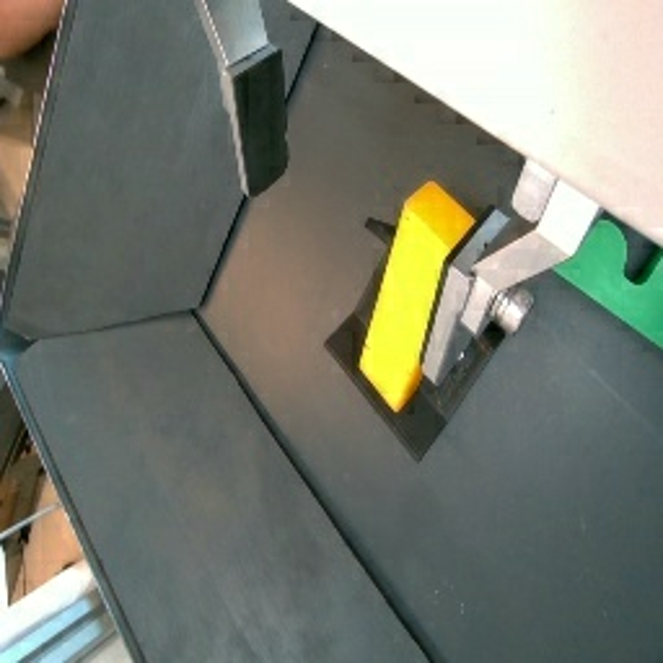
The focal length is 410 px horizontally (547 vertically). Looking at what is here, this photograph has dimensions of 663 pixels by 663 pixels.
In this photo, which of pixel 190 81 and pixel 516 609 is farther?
pixel 190 81

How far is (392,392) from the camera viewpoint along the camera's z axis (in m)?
0.35

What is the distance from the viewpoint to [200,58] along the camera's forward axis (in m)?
0.41

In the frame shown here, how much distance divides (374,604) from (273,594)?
10.1 cm

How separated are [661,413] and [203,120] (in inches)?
17.82

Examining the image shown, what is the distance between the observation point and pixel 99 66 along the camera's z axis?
0.40 m

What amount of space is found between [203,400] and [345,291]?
20.0 cm

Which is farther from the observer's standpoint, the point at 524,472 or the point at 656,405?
the point at 524,472

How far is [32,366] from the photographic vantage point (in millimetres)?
495

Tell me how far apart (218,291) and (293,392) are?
0.462 ft

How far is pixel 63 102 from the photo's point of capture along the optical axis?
16.18 inches

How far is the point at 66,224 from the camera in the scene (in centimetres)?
46.1

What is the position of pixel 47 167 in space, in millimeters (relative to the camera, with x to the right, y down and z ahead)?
(-300, -134, 434)

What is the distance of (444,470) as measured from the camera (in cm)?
37.5

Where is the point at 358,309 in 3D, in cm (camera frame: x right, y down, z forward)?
(3.4, -1.6, 40.1)

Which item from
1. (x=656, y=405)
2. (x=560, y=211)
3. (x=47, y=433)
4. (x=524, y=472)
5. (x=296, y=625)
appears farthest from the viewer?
(x=47, y=433)

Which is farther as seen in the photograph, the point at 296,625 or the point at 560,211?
the point at 296,625

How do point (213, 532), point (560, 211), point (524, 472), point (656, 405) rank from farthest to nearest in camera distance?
point (213, 532), point (524, 472), point (656, 405), point (560, 211)

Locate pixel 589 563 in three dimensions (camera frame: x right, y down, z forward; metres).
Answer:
(0.212, 0.139, 0.320)

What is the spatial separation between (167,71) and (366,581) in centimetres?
43.9

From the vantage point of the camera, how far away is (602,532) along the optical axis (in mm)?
314

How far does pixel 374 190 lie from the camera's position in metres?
0.39

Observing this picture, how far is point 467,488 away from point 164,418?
33.5 cm
